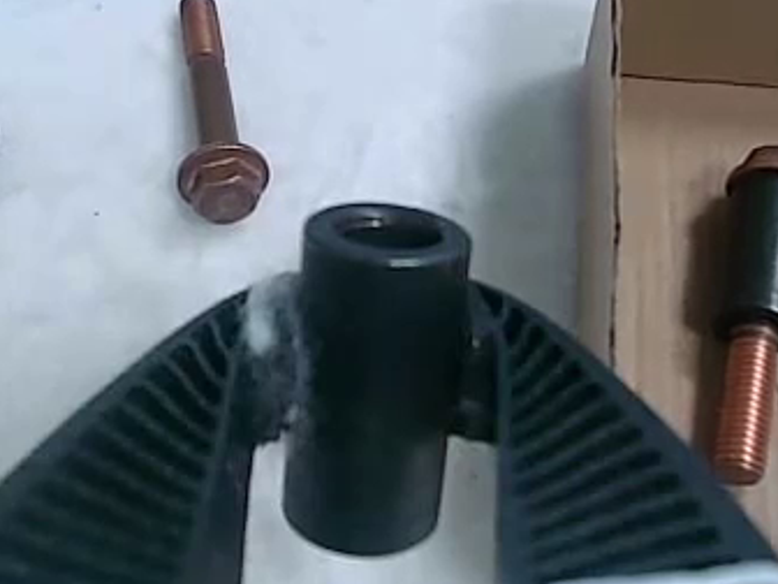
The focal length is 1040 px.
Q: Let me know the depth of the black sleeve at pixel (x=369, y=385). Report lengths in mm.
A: Around 119 mm.
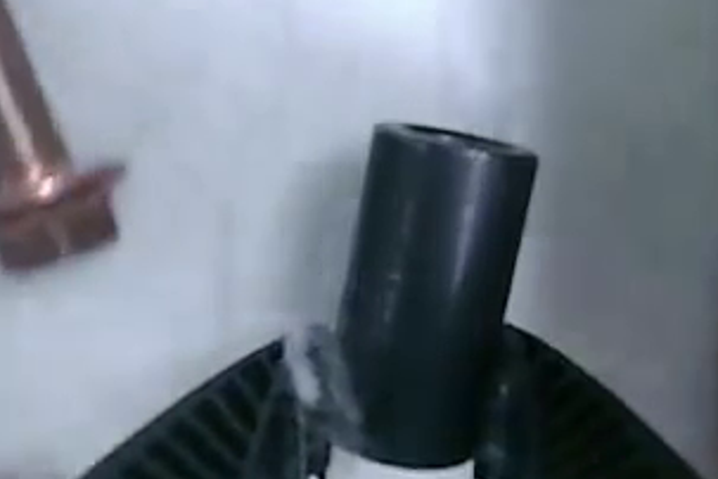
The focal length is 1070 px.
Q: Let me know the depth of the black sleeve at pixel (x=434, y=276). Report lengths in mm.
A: Around 114 mm.
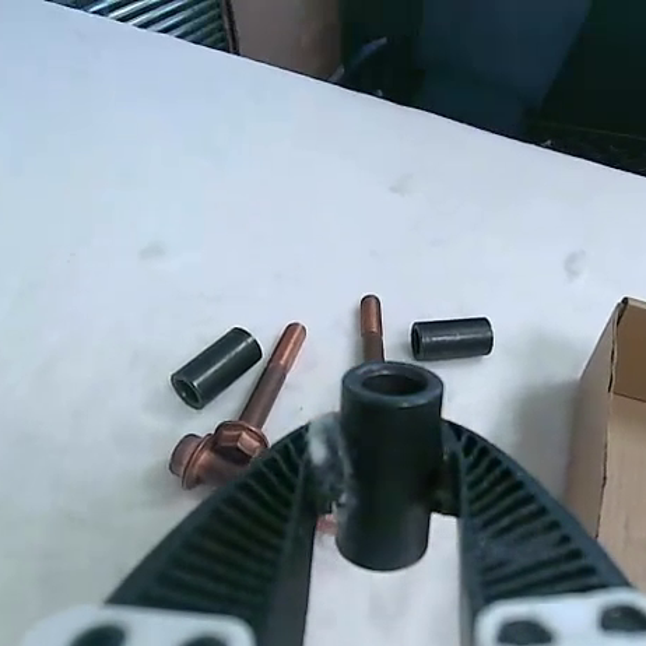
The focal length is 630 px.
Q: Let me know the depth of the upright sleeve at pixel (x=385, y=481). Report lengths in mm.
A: Around 118 mm.
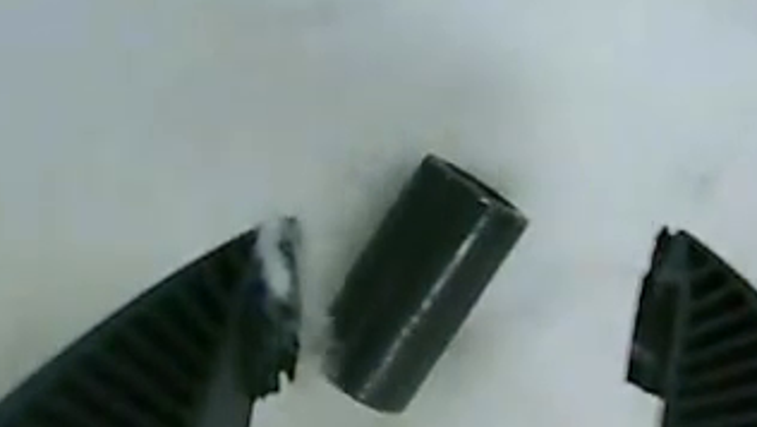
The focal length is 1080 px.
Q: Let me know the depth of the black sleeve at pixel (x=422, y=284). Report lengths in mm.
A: Around 159 mm.
